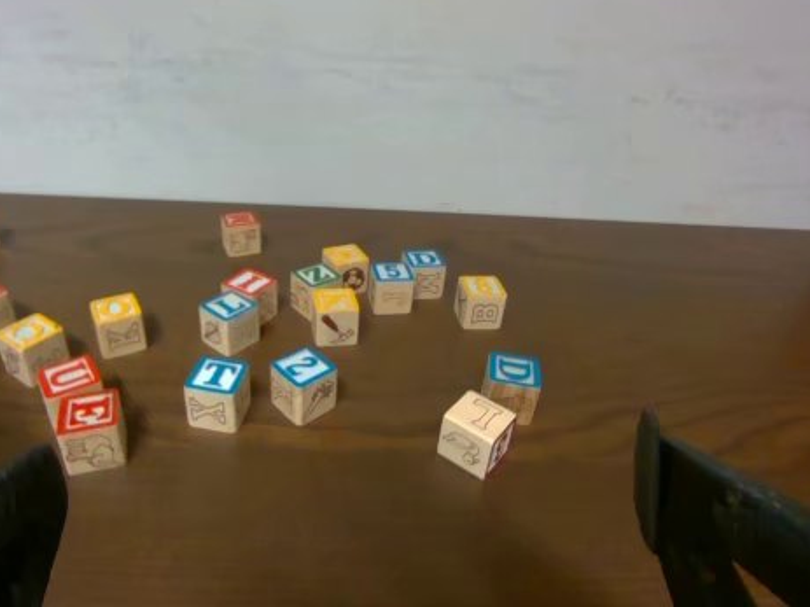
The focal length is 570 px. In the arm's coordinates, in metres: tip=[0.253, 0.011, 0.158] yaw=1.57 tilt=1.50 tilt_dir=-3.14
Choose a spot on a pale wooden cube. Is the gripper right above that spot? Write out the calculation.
Pale wooden cube: at (478, 424)
Where the gripper would land: below the picture
Offset right in the picture ≈ 0.072 m
Offset up in the picture ≈ 0.167 m
Picture right, in the arm's axes = (cos(yaw), sin(yaw)) = (cos(1.57), sin(1.57)) = (0.001, 1.000)
Picture up, in the arm's axes = (-sin(yaw), cos(yaw)) = (-1.000, 0.001)
Move = offset right * picture right + offset up * picture up = 0.072 * (0.001, 1.000) + 0.167 * (-1.000, 0.001) = (-0.167, 0.072) m
New position = tip + move = (0.253, 0.011) + (-0.167, 0.072) = (0.086, 0.083) m
Distance to move = sqrt((-0.167)^2 + 0.072^2) = 0.182 m
Lined up (within 0.02 m)? 0.182 >= 0.02, so no
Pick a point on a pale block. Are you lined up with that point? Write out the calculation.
Pale block: at (217, 387)
Where the gripper would land: below the picture
Offset right in the picture ≈ -0.072 m
Offset up in the picture ≈ 0.185 m
Picture right, in the arm's axes = (cos(yaw), sin(yaw)) = (cos(1.57), sin(1.57)) = (0.001, 1.000)
Picture up, in the arm's axes = (-sin(yaw), cos(yaw)) = (-1.000, 0.001)
Move = offset right * picture right + offset up * picture up = -0.072 * (0.001, 1.000) + 0.185 * (-1.000, 0.001) = (-0.185, -0.072) m
New position = tip + move = (0.253, 0.011) + (-0.185, -0.072) = (0.068, -0.061) m
Distance to move = sqrt((-0.185)^2 + (-0.072)^2) = 0.199 m
Lined up (within 0.02 m)? 0.199 >= 0.02, so no
